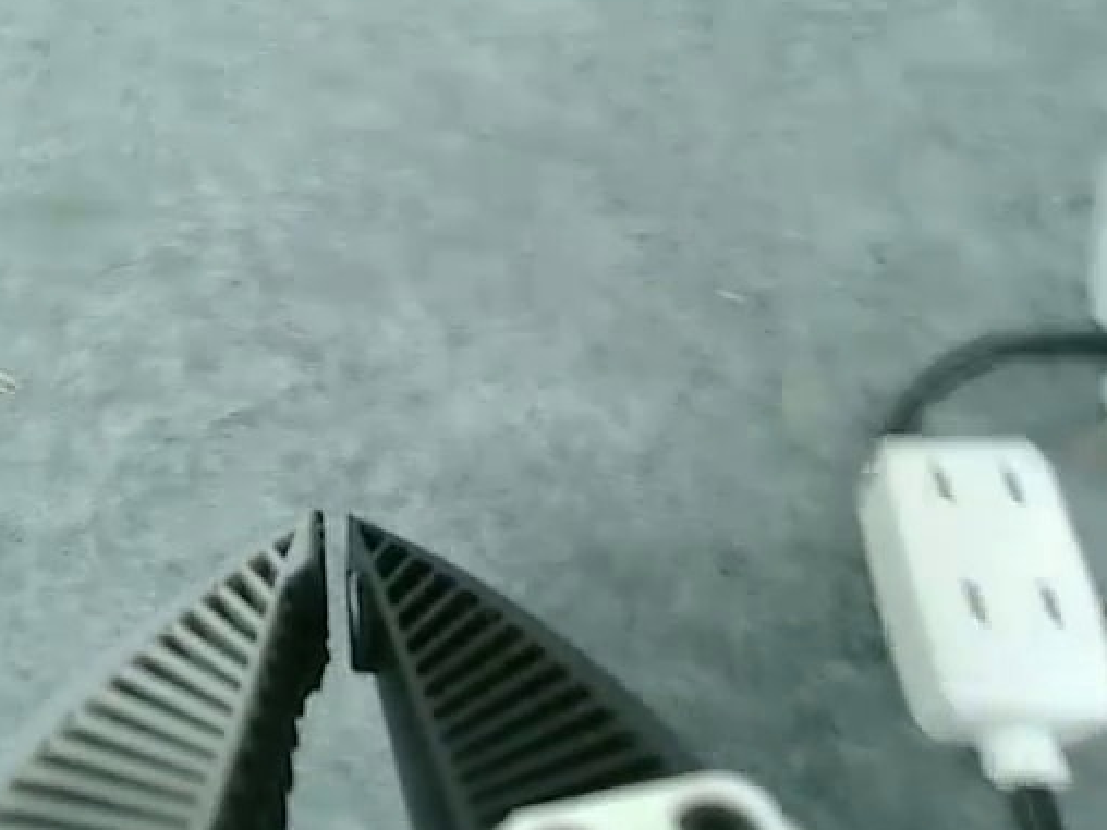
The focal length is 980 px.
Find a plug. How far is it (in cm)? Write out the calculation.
Location: (992, 619)
Edges: (942, 438), (1040, 784)
Span in pixels = sqrt((1040 - 942)**2 + (784 - 438)**2) = 360 px
Real span ~ 6.0 cm
Depth = focal length * real span / span in pixels = 980 * 6.0 / 360 = 16.3 cm
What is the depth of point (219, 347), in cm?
24.3
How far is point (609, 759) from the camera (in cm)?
8.3
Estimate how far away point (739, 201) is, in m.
0.248
